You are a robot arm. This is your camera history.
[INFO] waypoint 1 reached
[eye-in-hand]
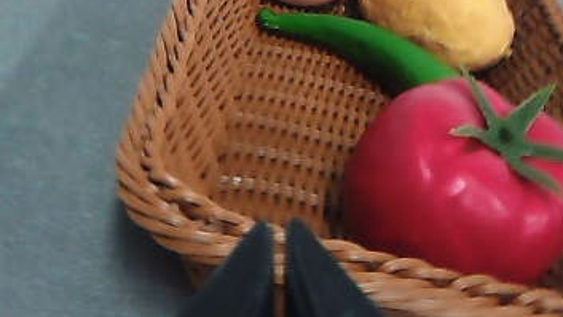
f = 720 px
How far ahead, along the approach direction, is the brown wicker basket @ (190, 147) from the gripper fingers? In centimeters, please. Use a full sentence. Looking down the gripper's axis, the fingertips are behind the brown wicker basket @ (190, 147) by 13.0 cm.
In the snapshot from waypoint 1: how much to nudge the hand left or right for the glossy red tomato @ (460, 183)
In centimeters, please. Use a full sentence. Taken left-right from the claw, the glossy red tomato @ (460, 183) is located 5.5 cm to the right.
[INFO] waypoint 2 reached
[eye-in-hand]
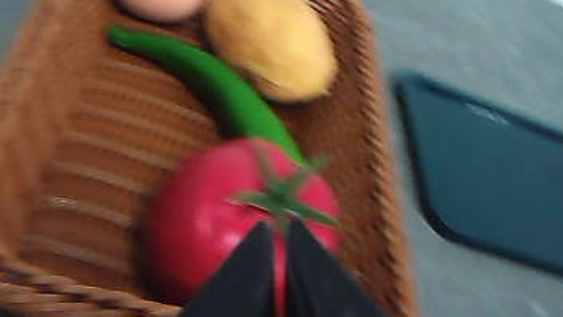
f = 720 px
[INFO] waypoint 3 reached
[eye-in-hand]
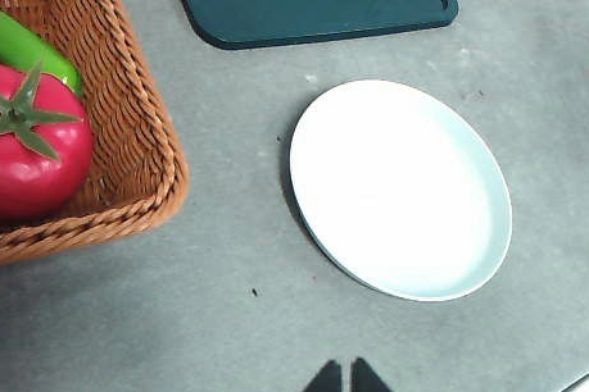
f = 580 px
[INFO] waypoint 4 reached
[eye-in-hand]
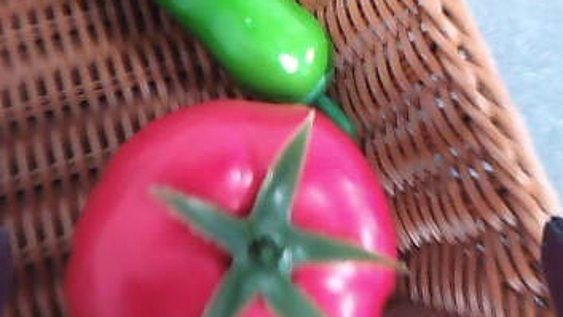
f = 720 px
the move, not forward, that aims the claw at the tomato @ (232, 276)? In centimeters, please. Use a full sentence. Pointing the fingers straight at the tomato @ (232, 276) calls for a shift of 1.1 cm to the left and 2.4 cm down.
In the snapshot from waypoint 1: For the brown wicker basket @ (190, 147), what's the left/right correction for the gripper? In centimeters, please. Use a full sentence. The lateral move that lines the hand up with the brown wicker basket @ (190, 147) is 3.3 cm to the left.
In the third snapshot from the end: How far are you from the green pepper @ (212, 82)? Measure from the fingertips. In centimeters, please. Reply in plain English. Straight-line range from the fingertips to the green pepper @ (212, 82): 28.6 cm.
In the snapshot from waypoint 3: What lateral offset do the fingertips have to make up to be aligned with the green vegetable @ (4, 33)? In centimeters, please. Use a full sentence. Measured left/right from the fingertips, the green vegetable @ (4, 33) sits 19.6 cm to the left.
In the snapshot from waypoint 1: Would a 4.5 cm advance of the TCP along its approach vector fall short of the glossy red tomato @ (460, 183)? Yes
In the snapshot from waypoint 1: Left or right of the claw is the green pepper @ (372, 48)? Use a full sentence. The lateral correction needed for the green pepper @ (372, 48) is to the right.
